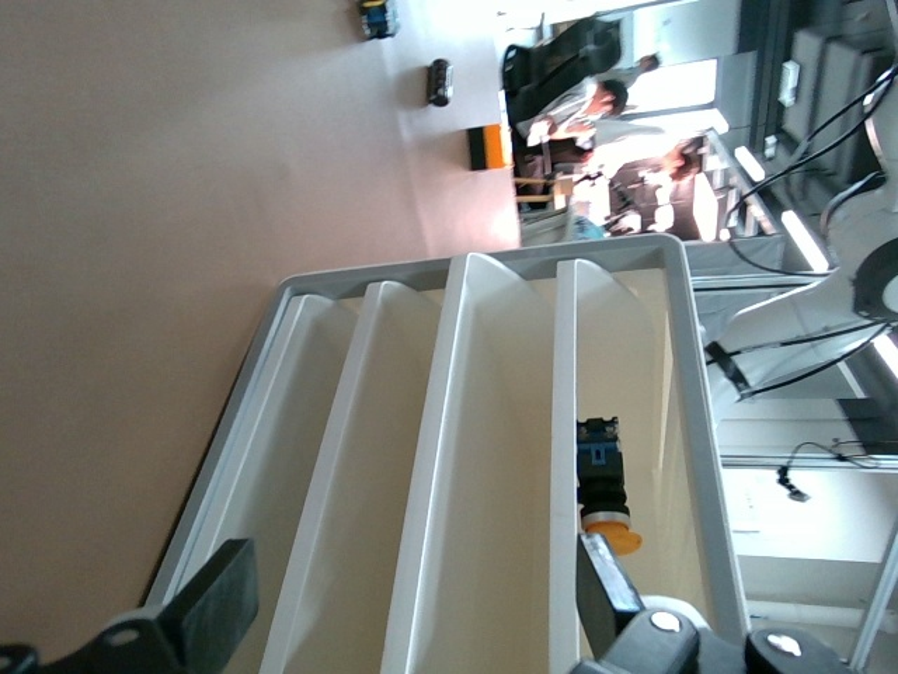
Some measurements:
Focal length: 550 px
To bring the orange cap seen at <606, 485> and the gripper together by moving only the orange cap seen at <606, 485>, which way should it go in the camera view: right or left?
Left
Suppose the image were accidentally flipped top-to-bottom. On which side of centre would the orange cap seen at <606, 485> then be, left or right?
Right
